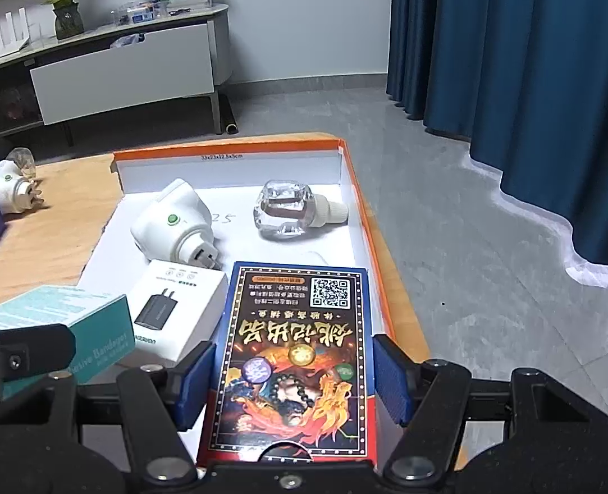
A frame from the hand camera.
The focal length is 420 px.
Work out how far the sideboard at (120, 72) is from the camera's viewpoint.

Around 111.7 centimetres.

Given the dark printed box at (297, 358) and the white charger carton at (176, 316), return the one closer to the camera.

The dark printed box.

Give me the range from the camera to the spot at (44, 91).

Around 107.7 centimetres.

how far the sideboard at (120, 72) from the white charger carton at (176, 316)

Around 116.1 centimetres.

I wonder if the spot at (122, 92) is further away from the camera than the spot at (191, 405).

Yes.

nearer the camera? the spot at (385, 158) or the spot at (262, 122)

The spot at (385, 158).

